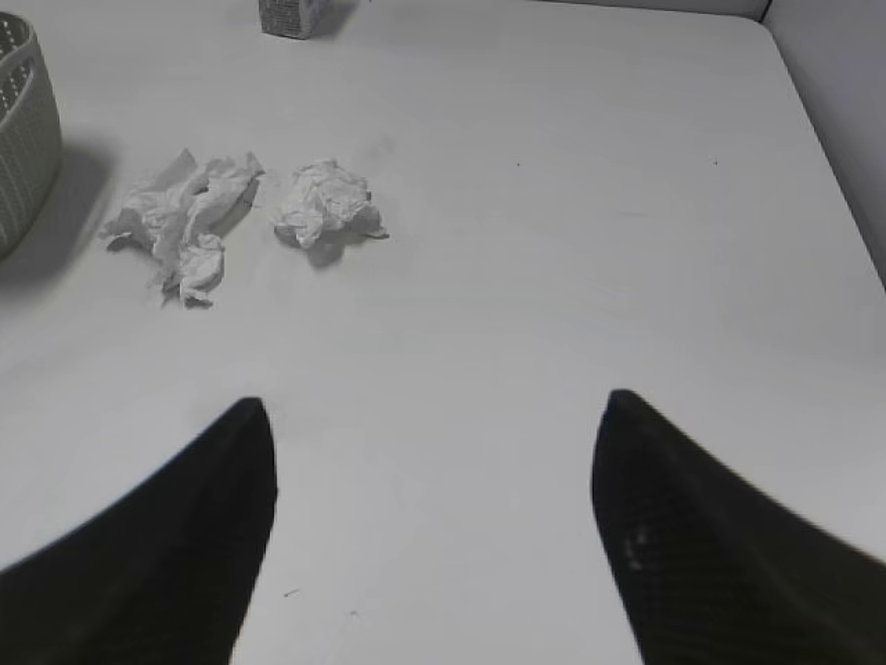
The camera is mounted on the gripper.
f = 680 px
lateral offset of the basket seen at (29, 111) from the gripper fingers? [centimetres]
Left: 23 cm.

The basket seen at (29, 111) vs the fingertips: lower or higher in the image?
Higher.

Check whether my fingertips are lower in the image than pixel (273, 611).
No.

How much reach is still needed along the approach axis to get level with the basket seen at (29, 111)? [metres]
Around 0.32 m.

